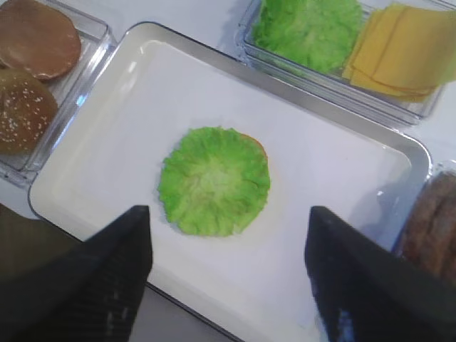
The bun at pixel (27,103): still ahead of the fingertips after they advance 13 cm in the direction they face?
Yes

In which lateral direction, left or right, does the bun at pixel (27,103) sit relative to the gripper?
Left

